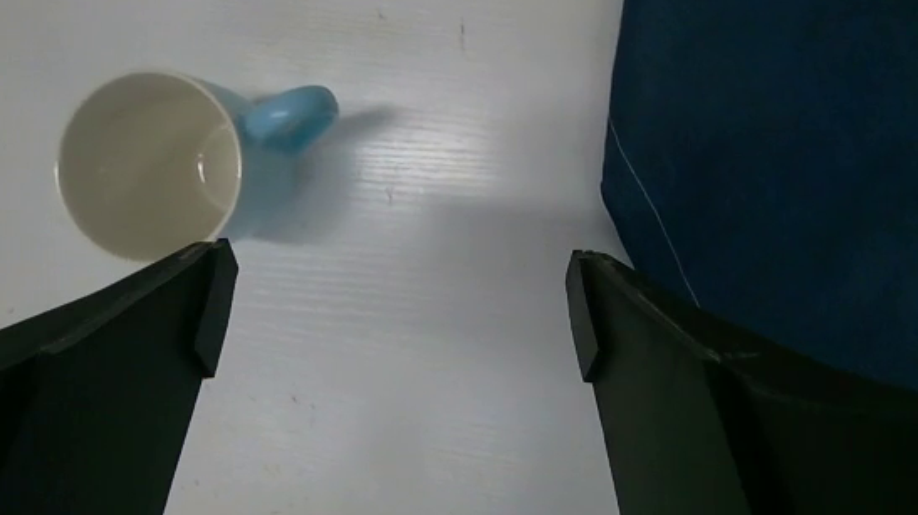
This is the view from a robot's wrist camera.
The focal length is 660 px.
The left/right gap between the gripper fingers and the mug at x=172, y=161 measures 12.6 centimetres left.
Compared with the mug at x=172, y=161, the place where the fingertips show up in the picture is lower.
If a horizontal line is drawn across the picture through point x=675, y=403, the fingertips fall above it.
